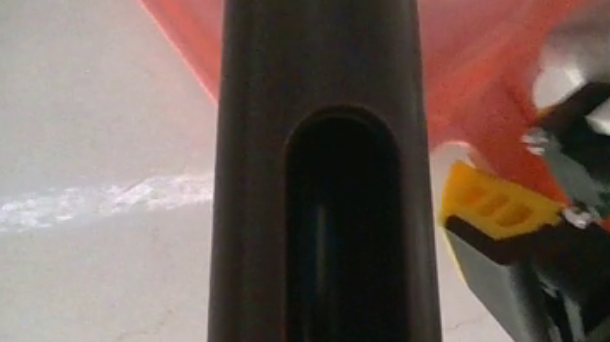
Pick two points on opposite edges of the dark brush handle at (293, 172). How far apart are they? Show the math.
Physical size ≈ 2.3 cm
Edge pixels: (215, 168), (428, 179)
Apparent size = √((428 - 215)² + (179 - 168)²) = 213 px
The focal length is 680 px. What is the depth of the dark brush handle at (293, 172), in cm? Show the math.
Distance from the camera = focal length · physical size / apparent size = 680 · 2.3 / 213 = 7.3 cm
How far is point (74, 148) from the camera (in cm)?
20.7
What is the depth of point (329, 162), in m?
0.08
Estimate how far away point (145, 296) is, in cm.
23.8
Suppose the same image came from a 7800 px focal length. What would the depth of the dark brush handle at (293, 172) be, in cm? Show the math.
Distance from the camera = focal length · physical size / apparent size = 7800 · 2.3 / 213 = 84.2 cm
